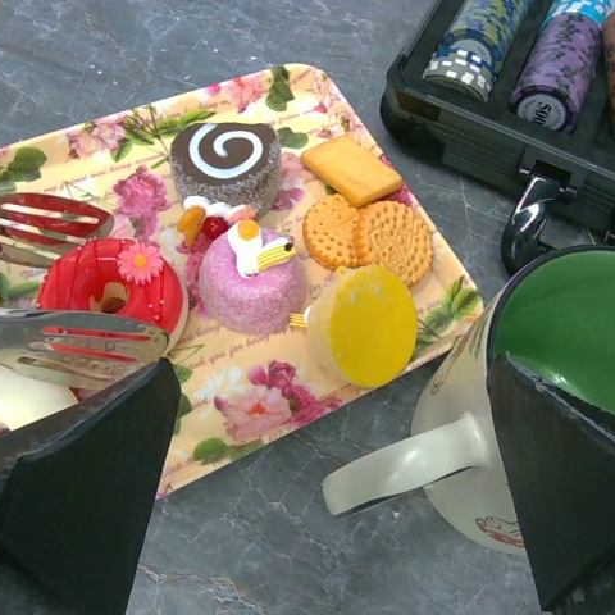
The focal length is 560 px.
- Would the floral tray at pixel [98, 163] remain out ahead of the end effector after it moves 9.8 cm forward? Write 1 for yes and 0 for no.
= 1
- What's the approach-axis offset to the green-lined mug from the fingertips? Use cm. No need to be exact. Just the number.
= 6
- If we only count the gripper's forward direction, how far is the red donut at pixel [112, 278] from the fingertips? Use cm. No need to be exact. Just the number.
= 9
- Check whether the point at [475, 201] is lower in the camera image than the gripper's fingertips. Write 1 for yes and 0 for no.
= 0
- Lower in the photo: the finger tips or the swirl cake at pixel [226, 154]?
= the finger tips
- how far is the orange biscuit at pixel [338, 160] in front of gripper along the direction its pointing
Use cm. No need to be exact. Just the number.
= 19
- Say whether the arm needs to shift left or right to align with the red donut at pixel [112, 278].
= left
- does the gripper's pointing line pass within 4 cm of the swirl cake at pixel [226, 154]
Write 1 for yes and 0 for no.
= 0
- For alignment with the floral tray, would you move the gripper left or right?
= left
